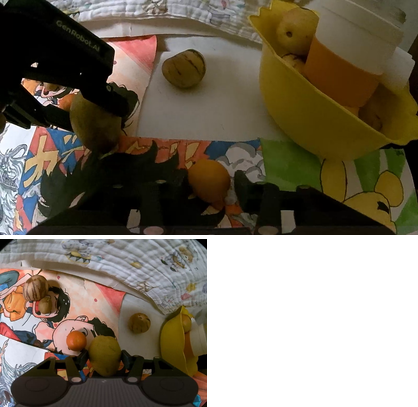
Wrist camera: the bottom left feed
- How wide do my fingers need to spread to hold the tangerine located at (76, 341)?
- The width across the tangerine located at (76, 341) works out to 34 mm.
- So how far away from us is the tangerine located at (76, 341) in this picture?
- The z-distance from the camera to the tangerine located at (76, 341) is 145 mm.
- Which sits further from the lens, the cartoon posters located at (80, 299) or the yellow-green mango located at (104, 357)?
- In terms of distance to the camera, between the yellow-green mango located at (104, 357) and the cartoon posters located at (80, 299) the larger belongs to the cartoon posters.
